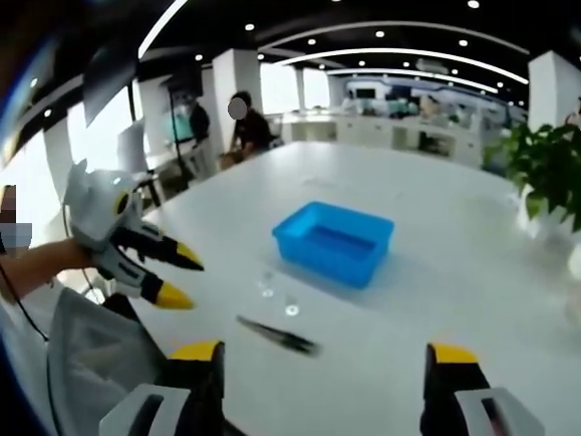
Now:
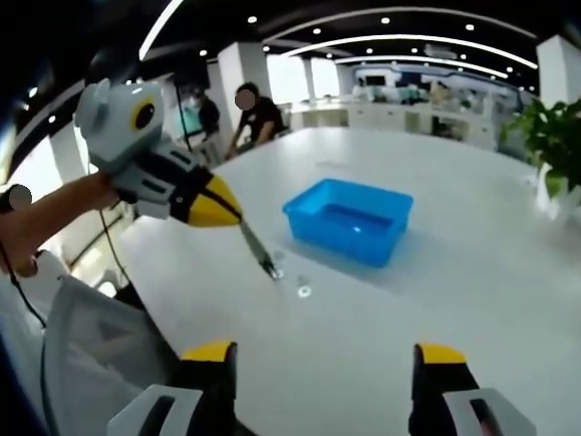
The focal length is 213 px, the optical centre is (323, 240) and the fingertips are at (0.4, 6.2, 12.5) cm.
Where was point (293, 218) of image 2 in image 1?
[281, 240]
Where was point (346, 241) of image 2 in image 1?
[331, 263]
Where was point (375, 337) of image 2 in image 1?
[359, 351]
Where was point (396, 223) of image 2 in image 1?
[378, 246]
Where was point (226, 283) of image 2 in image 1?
[217, 300]
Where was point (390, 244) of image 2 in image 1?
[372, 266]
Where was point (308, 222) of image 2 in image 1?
[295, 244]
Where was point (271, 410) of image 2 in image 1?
[262, 416]
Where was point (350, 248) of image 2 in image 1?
[335, 269]
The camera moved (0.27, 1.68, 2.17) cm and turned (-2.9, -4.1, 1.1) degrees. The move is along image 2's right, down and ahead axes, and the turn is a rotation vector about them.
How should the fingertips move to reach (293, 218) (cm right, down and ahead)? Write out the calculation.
In image 1: (281, 240)
Lens distortion: small
Corrected for the turn = (281, 240) rotated by (2.9, 4.1, -1.1) degrees = (297, 230)
Disparity in y = 230 − 218 = 12 px
Pixels from centre = 230 − 240 = -10 px
Depth = (focal length × move down − pixels from centre × move ahead) ÷ disparity = (213 × 1.68 − (-10) × 2.17) ÷ 12 = (357.84 − (-21.7)) ÷ 12 = 379.54 ÷ 12 = 31.6 cm
Right of the camera = (x − centre x) × depth ÷ focal length = (293 − 323) × 31.6 ÷ 213 = -4.5 cm
Down from the camera = (y − centre y) × depth ÷ focal length = (218 − 240) × 31.6 ÷ 213 = -3.3 cm
Offset = (right, down, depth) − fingertips = (-4.5, -3.3, 31.6) − (0.4, 6.2, 12.5) = (-4.9, -9.5, 19.1) cm
Between the fingers? no
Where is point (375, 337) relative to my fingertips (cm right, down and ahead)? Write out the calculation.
In image 1: (359, 351)
Lens distortion: too large to triangulate
Depth ≈ 20.4 cm
Right of the camera ≈ 5.5 cm
Down from the camera ≈ 10.2 cm
Offset = (right, down, depth) − fingertips = (5.5, 10.2, 20.4) − (0.4, 6.2, 12.5) = (5.1, 4.0, 7.9) cm
Between the fingers? no
